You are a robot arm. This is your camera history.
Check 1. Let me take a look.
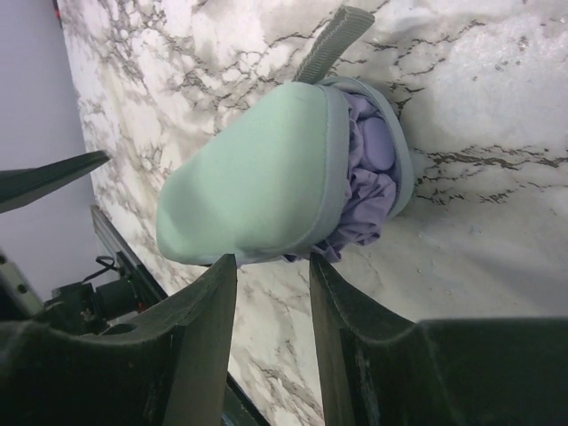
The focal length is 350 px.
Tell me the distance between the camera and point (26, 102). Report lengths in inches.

25.5

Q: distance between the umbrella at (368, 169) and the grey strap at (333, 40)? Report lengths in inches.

2.0

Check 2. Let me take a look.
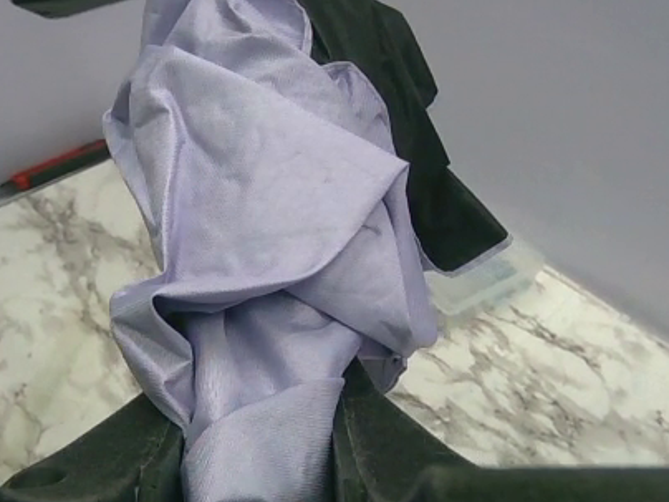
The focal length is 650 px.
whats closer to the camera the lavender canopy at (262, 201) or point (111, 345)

lavender canopy at (262, 201)

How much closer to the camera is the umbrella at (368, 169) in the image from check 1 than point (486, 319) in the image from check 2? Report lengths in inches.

20.8

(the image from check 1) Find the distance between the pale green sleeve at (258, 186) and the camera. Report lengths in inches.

4.9

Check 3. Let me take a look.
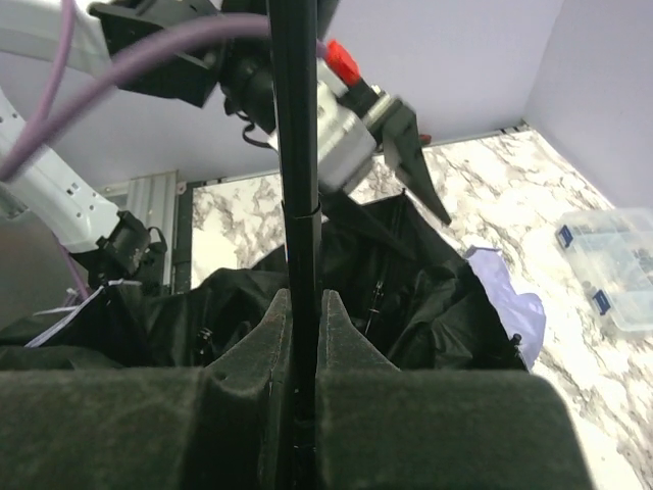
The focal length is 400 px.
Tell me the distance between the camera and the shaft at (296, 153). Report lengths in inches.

3.0

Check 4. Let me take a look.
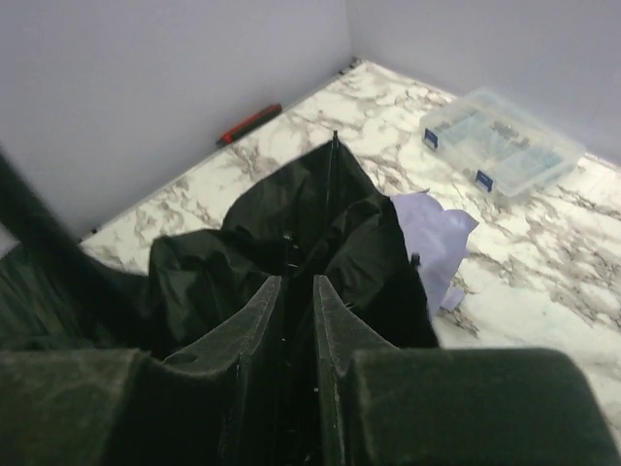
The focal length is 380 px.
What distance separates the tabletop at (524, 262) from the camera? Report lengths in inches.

18.7

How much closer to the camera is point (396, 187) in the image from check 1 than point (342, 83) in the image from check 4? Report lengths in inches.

26.0

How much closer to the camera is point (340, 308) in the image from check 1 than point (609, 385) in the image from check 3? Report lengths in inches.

15.7

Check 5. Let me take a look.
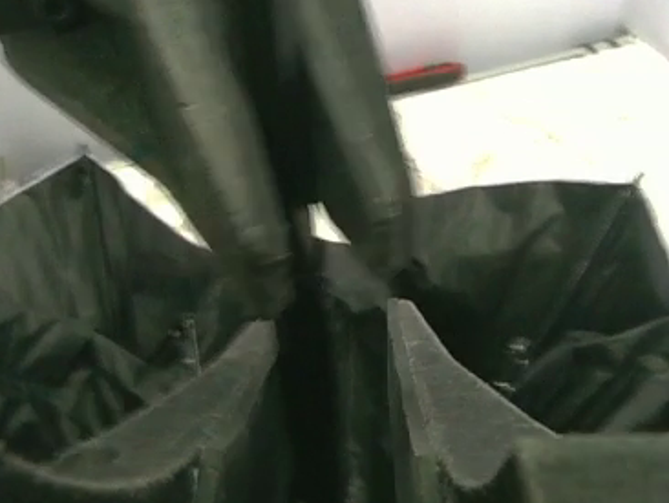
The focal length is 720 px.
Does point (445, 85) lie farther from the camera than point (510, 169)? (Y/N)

Y

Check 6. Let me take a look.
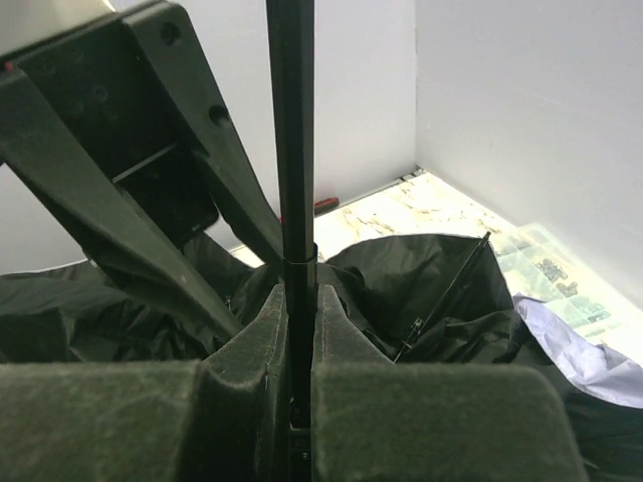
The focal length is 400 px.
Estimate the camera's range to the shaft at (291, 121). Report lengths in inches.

2.9

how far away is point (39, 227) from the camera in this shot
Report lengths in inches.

25.8

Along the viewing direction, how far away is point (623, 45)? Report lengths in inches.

17.7

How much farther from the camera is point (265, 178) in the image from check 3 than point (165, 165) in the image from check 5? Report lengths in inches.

26.8

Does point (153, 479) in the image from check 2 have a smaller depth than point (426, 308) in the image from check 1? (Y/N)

Y

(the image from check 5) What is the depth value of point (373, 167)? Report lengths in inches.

3.1

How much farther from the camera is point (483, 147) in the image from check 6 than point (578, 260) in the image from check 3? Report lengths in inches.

5.6

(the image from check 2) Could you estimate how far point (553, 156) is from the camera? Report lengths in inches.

26.2

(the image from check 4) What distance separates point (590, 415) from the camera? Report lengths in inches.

1.2

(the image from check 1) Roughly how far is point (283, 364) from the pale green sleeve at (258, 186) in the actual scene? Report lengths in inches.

8.6

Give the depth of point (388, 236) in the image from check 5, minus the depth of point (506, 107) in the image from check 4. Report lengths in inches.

-21.0

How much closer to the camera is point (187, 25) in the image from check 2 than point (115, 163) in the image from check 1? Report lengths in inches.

16.6

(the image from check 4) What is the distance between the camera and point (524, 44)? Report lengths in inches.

21.4

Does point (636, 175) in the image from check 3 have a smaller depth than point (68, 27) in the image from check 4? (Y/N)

N

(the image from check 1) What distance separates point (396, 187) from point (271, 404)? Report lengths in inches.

11.1

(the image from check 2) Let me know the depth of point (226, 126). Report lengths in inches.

4.3

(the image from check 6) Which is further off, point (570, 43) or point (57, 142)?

point (570, 43)

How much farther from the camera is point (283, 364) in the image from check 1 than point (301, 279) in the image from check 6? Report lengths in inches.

7.5

